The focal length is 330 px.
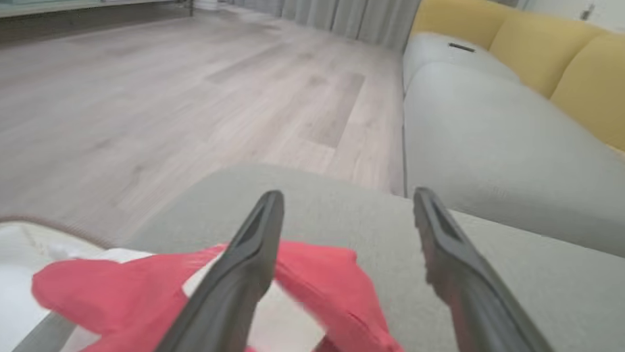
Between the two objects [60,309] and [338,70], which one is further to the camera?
[338,70]

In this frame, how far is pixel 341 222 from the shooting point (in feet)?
1.15

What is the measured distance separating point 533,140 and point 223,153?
0.91 m

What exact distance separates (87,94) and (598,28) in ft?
7.09

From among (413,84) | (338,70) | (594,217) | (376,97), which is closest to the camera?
(594,217)

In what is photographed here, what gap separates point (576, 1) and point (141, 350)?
2825mm

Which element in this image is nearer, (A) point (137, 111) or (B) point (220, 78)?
(A) point (137, 111)

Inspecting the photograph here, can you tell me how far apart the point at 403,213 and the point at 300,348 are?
27.2 cm

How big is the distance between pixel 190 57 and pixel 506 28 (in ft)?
7.11

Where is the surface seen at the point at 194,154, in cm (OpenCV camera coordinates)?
(-37.4, -7.0, 110.0)

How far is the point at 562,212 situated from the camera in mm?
557

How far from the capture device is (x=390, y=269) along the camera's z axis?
299 mm

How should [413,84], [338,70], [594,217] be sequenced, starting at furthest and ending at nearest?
[338,70]
[413,84]
[594,217]

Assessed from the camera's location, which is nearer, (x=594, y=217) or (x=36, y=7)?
(x=594, y=217)

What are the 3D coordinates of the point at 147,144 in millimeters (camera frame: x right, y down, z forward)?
(-520, -102, 1097)

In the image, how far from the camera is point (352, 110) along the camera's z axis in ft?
5.58

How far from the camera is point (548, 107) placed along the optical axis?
1.09 m

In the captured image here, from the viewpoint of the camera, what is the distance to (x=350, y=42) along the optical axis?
333.8cm

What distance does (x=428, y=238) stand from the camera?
0.281 feet

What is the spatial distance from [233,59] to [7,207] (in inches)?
58.21

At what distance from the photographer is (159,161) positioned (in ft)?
3.39

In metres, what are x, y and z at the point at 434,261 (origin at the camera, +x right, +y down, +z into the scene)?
(0.031, 0.022, 0.080)

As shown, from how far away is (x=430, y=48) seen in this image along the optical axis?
1.80 metres
